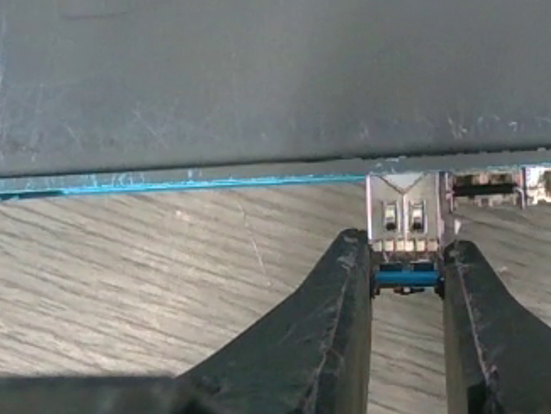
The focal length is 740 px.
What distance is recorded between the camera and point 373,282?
12.8 centimetres

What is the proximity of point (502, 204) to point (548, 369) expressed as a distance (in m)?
0.082

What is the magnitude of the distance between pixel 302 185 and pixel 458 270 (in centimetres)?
5.8

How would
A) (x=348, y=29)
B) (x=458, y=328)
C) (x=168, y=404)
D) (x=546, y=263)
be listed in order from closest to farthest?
(x=168, y=404), (x=458, y=328), (x=348, y=29), (x=546, y=263)

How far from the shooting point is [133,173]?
132 millimetres

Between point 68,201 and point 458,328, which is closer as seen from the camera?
point 458,328

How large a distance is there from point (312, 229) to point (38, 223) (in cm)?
6.6

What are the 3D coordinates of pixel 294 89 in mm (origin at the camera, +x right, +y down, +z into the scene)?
(4, -20, 123)

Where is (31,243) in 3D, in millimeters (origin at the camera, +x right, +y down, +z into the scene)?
(-56, 8, 187)

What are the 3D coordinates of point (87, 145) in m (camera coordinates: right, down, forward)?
(-0.031, -0.011, 0.133)

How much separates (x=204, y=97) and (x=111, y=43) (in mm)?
19

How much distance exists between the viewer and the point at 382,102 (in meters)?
0.119

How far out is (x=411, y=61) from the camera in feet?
0.385

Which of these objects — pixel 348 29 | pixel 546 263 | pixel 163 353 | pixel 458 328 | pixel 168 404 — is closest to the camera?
pixel 168 404

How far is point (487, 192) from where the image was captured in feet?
0.408

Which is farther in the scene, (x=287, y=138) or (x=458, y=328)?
(x=287, y=138)

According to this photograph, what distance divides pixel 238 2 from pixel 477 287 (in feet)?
0.200

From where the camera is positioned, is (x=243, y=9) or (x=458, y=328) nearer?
(x=458, y=328)

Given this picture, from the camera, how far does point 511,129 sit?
11.4 cm

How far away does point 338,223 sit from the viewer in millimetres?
166

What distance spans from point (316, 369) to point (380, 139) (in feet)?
0.157

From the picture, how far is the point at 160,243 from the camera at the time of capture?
178 mm

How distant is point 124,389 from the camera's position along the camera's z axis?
0.122 ft
